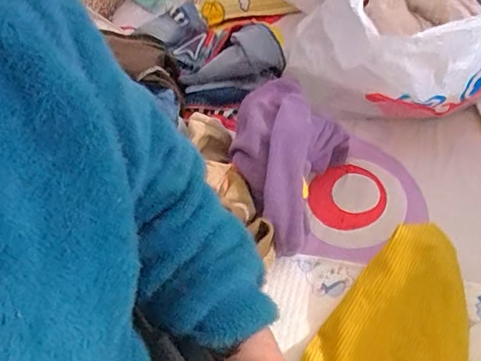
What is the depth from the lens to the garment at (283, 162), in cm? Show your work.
Edge pixels: (339, 126), (278, 253)
Physical size across the line of sight ≈ 18.1 cm
Size in the image = √((339 − 278)² + (253 − 126)²) = 141 px
Focal length ≈ 490 px
Distance = focal length × physical size ÷ size in the image = 490 × 18.1 ÷ 141 = 62.9 cm
